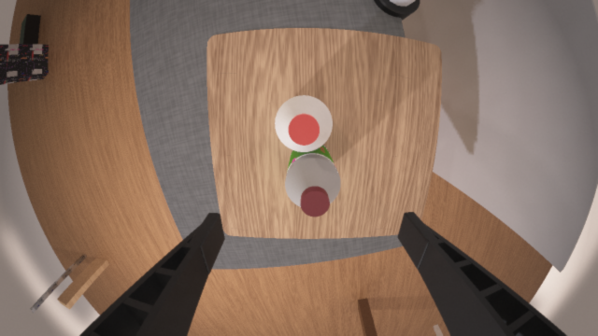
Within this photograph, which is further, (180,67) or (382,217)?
(382,217)

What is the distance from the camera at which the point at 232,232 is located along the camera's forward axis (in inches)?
17.04

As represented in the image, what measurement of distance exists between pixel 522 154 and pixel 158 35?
83.8cm

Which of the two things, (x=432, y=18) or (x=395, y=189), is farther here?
(x=432, y=18)

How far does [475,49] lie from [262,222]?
0.71 m

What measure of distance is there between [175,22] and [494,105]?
763 millimetres

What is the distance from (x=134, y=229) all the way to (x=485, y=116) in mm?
2254

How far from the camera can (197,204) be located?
0.42m

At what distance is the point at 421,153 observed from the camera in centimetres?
37.2

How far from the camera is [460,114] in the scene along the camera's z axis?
0.56 m

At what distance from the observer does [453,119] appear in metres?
0.60

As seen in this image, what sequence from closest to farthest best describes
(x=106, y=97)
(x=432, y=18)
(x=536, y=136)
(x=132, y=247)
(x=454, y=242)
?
(x=536, y=136)
(x=432, y=18)
(x=106, y=97)
(x=454, y=242)
(x=132, y=247)

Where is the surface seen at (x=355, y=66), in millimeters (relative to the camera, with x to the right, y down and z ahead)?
(95, -170, 328)

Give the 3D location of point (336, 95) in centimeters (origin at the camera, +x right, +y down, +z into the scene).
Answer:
(6.3, -12.1, 34.4)

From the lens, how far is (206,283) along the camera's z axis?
5.117 feet

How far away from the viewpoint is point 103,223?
1430 millimetres

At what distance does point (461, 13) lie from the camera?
0.39 m
